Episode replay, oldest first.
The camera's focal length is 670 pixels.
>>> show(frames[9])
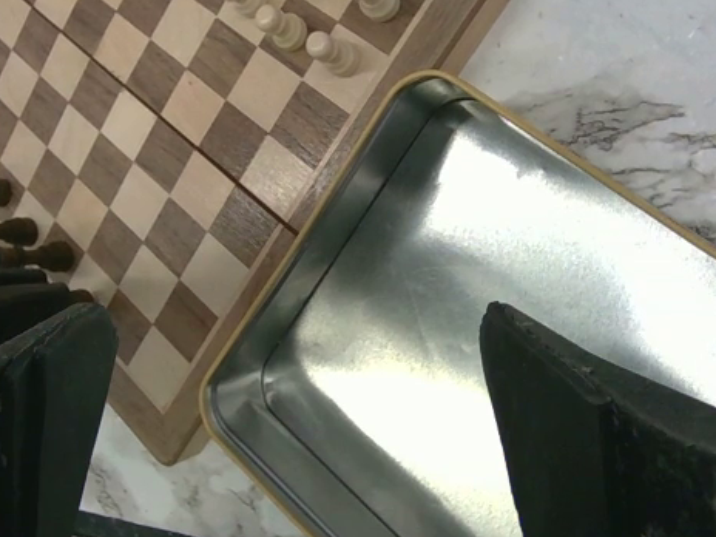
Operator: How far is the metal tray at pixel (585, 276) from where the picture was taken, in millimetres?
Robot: About 278 millimetres
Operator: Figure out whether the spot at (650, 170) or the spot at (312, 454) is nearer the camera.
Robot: The spot at (650, 170)
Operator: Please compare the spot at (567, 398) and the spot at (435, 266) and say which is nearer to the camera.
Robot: The spot at (567, 398)
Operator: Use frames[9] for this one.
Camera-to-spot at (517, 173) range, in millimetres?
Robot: About 287 millimetres
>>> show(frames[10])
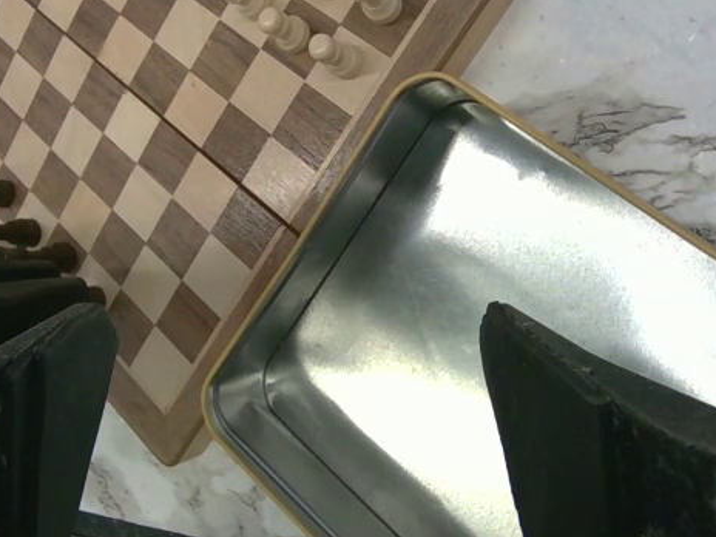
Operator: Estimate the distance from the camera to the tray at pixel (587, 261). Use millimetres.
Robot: About 279 millimetres
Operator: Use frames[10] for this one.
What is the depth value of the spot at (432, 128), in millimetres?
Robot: About 300 millimetres
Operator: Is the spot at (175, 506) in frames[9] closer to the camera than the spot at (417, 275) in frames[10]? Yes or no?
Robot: No
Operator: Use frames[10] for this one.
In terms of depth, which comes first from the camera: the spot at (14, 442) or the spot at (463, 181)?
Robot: The spot at (14, 442)
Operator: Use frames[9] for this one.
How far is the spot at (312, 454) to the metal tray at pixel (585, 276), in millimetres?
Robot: About 153 millimetres
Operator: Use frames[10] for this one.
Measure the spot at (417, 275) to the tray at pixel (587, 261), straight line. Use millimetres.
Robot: About 73 millimetres
